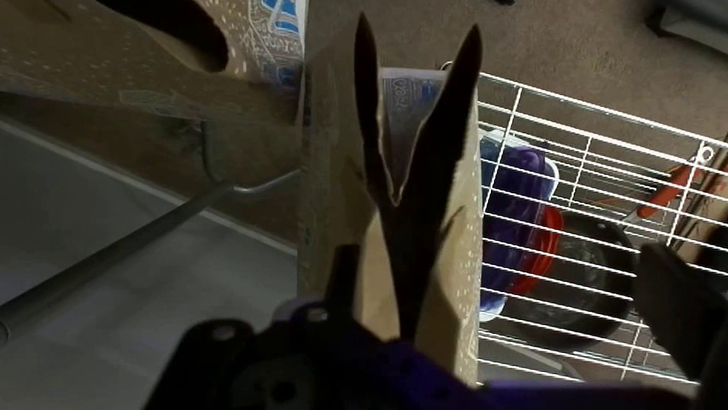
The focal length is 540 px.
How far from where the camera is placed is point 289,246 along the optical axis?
160.5cm

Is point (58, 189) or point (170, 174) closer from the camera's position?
point (58, 189)

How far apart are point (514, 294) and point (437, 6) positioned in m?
1.03

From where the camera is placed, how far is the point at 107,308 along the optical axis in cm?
83.9

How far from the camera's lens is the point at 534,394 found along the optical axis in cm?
9.3

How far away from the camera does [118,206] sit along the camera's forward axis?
131.1cm

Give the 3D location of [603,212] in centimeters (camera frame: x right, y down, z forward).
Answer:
(43.8, 1.4, 95.0)

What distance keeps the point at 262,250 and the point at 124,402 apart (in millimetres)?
844

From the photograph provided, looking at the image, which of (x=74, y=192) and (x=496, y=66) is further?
(x=496, y=66)

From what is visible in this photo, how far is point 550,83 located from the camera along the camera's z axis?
5.290ft

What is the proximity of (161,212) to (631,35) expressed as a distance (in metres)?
1.44

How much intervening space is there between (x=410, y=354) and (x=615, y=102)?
1755mm

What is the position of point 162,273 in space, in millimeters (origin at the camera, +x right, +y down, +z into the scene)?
(-379, 130, 1046)

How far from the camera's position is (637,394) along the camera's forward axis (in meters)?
0.09

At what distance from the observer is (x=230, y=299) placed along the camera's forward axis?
1.07 metres

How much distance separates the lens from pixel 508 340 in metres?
0.88

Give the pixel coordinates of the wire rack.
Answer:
[568, 102]
